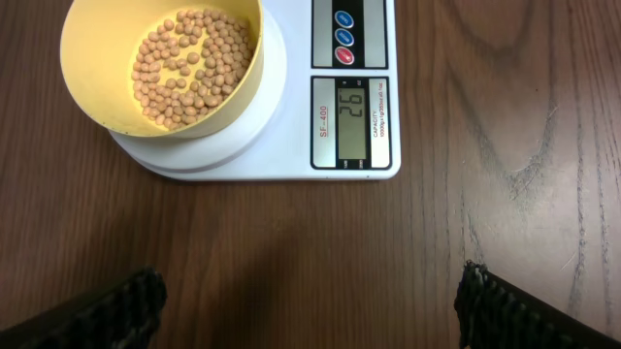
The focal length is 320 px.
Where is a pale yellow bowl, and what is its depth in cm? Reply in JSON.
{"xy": [109, 24], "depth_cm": 19.9}
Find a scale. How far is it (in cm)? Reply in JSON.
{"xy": [313, 131], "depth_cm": 21.9}
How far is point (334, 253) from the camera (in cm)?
22.1
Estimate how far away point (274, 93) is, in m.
0.206
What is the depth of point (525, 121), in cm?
22.4
